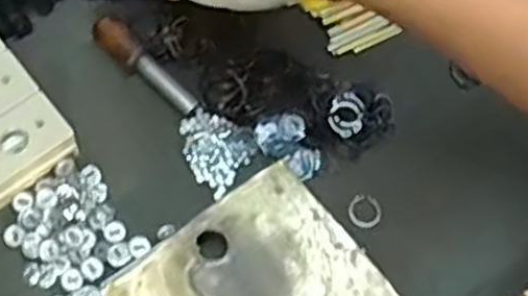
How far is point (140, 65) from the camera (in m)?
0.52
